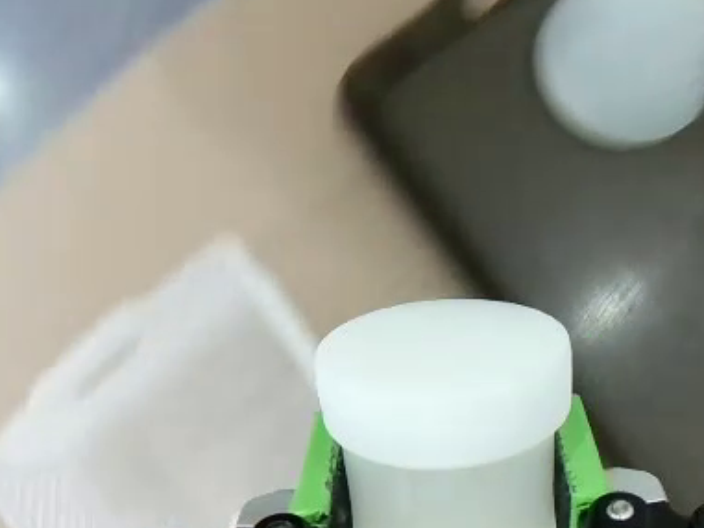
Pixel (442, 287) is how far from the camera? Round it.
15 inches.
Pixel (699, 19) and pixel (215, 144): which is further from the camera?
Pixel (215, 144).
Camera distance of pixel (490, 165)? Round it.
14 inches.
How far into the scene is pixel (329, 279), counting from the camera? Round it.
15 inches.
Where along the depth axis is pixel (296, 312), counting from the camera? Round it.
15 inches.
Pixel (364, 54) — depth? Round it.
14 inches.
